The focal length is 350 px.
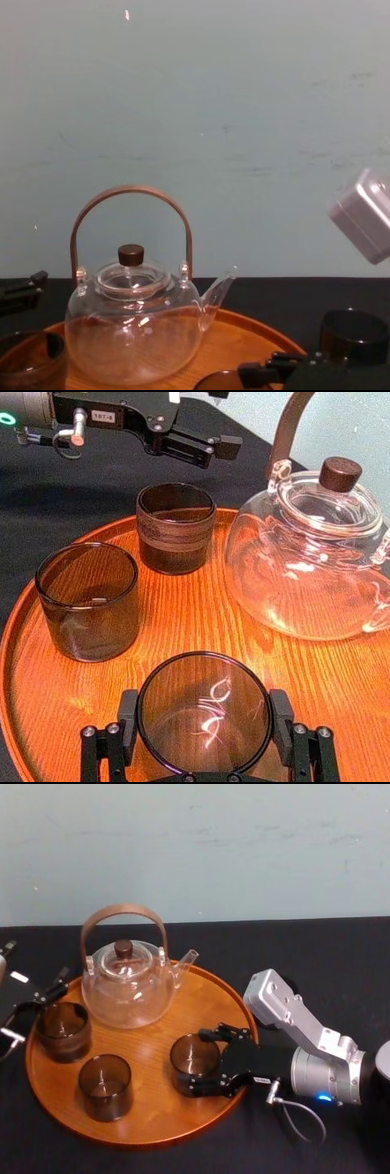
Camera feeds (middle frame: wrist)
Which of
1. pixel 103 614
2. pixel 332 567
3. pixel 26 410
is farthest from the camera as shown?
pixel 26 410

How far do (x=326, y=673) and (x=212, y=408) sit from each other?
2.082 ft

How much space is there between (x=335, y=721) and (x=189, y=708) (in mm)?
102

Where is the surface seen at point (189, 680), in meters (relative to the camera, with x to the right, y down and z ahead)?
(-0.003, 0.052, 0.192)

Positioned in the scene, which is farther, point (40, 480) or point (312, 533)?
point (40, 480)

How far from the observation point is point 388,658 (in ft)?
0.887

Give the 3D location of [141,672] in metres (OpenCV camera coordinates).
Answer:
(-0.038, 0.060, 0.241)

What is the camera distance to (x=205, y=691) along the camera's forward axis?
0.646 feet

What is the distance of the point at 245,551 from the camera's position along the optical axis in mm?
275

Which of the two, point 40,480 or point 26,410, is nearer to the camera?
point 26,410

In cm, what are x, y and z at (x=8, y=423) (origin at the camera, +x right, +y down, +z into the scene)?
(-15.1, -13.2, 28.1)

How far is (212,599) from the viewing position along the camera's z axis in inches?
11.89

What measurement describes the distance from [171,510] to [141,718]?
22.5cm

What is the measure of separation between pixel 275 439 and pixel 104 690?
0.753 feet

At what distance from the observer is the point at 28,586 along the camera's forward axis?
0.275m

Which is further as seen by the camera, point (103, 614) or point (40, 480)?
point (40, 480)

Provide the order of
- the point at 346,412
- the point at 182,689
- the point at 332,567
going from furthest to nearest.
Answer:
the point at 346,412, the point at 332,567, the point at 182,689

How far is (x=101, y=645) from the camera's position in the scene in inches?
9.26

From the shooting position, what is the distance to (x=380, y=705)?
0.240 metres

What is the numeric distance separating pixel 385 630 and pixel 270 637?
0.336 feet

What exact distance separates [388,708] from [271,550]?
13.8 centimetres

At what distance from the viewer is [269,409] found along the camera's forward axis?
0.605m

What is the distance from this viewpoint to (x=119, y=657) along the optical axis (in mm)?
248
